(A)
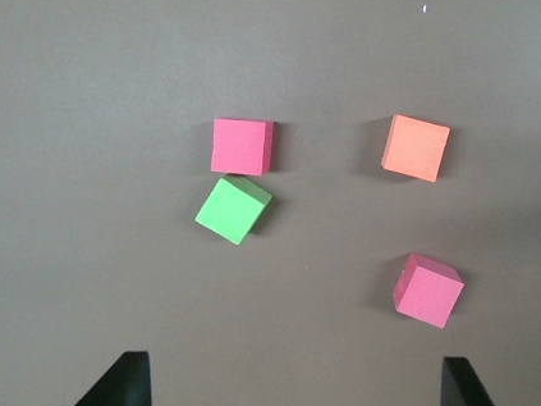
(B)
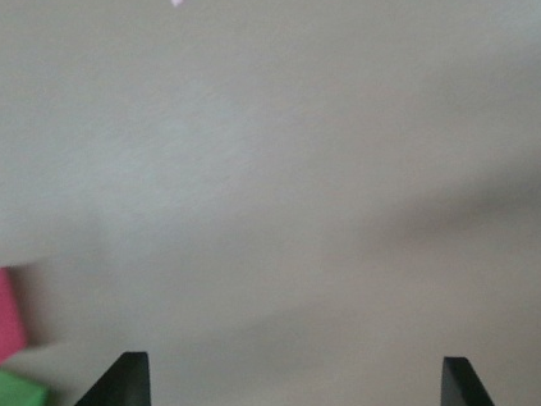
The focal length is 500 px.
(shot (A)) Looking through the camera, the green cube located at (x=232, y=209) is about 58cm away.
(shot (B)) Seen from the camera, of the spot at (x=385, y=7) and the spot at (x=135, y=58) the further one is the spot at (x=135, y=58).
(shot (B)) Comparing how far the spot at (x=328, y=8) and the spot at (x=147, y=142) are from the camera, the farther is the spot at (x=147, y=142).
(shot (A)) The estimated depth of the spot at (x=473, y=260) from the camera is 60cm.
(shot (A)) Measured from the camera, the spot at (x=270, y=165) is 63cm away.
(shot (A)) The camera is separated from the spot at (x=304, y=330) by 66cm.
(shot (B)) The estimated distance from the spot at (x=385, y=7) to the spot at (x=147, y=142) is 17cm.
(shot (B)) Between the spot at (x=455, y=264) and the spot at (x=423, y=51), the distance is 13cm.
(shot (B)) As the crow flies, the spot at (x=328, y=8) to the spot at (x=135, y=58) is 12cm.
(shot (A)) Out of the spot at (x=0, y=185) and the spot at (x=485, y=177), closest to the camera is the spot at (x=485, y=177).
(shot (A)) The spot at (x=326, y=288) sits 64cm from the camera.
